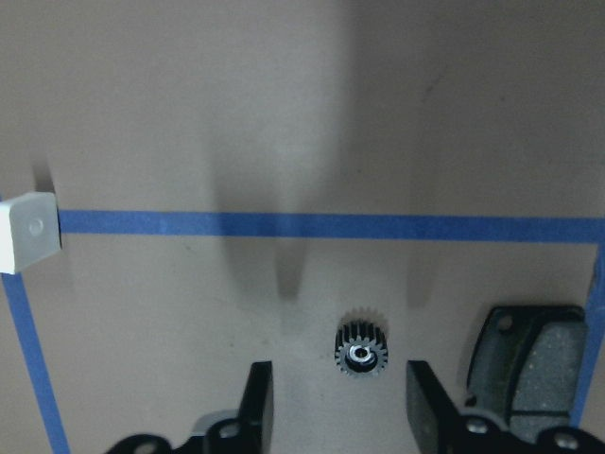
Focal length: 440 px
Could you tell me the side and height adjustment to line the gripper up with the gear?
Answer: Right by 11 millimeters, up by 4 millimeters
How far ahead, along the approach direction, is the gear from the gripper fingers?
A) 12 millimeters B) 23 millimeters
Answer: B
